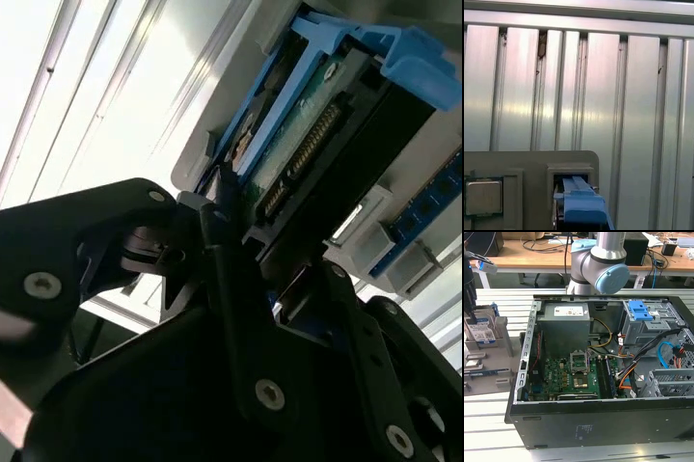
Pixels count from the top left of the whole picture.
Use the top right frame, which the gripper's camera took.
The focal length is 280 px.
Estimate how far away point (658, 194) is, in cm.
27.3
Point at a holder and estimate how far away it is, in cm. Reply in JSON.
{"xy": [490, 164], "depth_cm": 25.8}
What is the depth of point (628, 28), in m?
0.275
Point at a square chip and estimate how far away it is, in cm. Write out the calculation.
Location: (484, 197)
Edge pixels: (465, 197), (502, 197)
Span in the image = 502 − 465 = 37 px
Physical span ≈ 3.3 cm
Depth = focal length × physical span ÷ span in the image = 280 × 3.3 ÷ 37 = 25.0 cm
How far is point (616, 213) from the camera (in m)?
0.271
